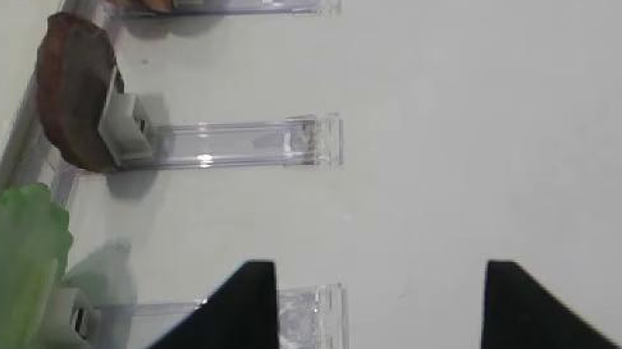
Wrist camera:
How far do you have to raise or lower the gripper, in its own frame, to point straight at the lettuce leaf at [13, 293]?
Down: 3.2 in
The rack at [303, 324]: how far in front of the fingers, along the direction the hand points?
7.0 in
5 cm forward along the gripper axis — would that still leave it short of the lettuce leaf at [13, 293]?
Yes
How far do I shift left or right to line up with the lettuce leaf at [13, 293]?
Left: 6.3 in
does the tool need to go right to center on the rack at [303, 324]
No
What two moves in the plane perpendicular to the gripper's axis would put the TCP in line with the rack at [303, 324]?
Left: 1.6 in, then down: 5.2 in
